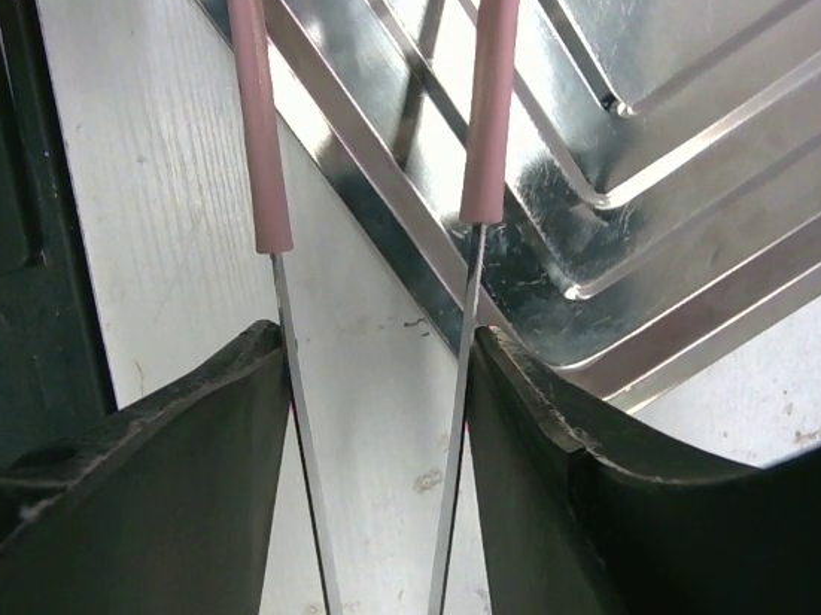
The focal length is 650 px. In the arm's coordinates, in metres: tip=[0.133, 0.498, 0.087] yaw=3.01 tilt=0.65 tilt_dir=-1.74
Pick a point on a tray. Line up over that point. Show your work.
Tray: at (686, 94)
Going straight down, the gripper lands at: (372, 264)
Gap right in the picture ≈ 0.101 m
Gap up in the picture ≈ 0.057 m
Picture right, in the arm's axes = (cos(yaw), sin(yaw)) = (cos(3.01), sin(3.01)) = (-0.991, 0.131)
Picture up, in the arm's axes = (-sin(yaw), cos(yaw)) = (-0.131, -0.991)
Move = gap right · picture right + gap up · picture up = 0.101 · (-0.991, 0.131) + 0.057 · (-0.131, -0.991) = (-0.108, -0.043) m
New position = tip + move = (0.133, 0.498) + (-0.108, -0.043) = (0.025, 0.455) m
Length of the move = √((-0.108)² + (-0.043)²) = 0.116 m
Already lined up (within 0.02 m)? 0.116 ≥ 0.02, so no
